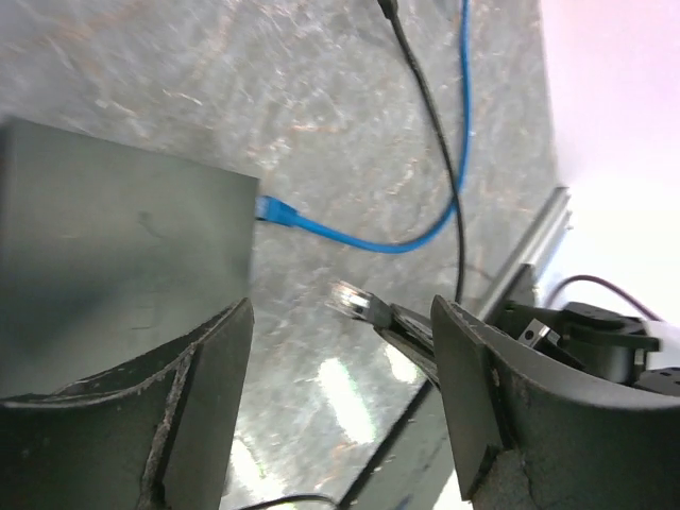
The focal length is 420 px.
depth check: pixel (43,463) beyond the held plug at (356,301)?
no
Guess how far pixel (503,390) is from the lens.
approx. 8.2cm
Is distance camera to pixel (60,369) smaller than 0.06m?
no
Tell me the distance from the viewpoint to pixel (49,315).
approx. 14.5cm
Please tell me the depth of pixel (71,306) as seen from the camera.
approx. 14.9cm
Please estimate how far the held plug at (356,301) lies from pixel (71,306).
approx. 10.9cm
